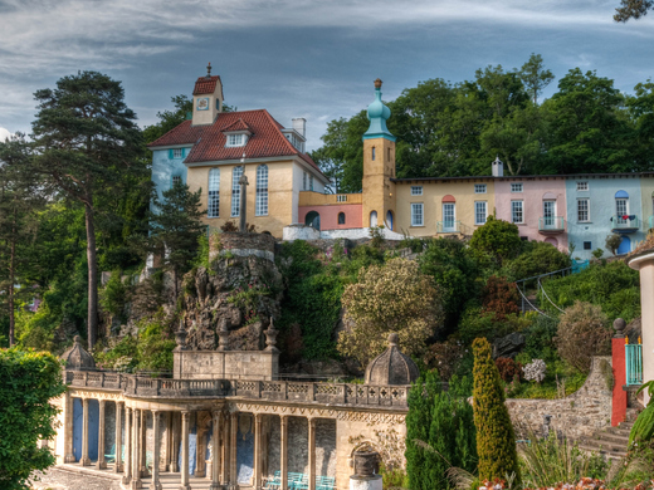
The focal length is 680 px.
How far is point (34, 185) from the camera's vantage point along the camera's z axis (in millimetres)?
40475

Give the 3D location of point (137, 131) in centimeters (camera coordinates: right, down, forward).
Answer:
(-1173, -707, 4337)

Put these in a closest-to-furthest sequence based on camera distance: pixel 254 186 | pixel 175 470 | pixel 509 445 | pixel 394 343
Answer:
pixel 509 445, pixel 394 343, pixel 175 470, pixel 254 186

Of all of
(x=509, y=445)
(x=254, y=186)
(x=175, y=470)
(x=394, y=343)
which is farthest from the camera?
(x=254, y=186)

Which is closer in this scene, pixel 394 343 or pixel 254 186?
pixel 394 343

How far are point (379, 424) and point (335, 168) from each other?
37588mm

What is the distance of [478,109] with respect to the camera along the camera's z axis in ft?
163

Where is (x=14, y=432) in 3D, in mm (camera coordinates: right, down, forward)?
(-6931, 4187, 15506)

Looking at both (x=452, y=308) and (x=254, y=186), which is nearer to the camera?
(x=452, y=308)

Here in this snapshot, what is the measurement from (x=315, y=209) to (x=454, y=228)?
30.3 feet

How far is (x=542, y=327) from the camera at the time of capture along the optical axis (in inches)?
1120

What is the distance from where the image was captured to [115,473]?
106 feet

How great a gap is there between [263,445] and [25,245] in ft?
86.5

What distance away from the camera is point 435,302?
30.6 meters

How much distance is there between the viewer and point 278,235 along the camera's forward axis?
43.8m

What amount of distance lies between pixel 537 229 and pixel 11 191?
1270 inches

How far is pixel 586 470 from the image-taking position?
11327mm

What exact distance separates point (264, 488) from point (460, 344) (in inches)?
412

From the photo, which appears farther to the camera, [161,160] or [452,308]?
[161,160]

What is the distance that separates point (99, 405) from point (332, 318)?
12.1m

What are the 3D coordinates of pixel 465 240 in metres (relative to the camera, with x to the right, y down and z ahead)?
(8.00, -0.26, 38.71)

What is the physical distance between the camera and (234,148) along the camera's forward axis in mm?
46253

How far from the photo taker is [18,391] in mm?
15771
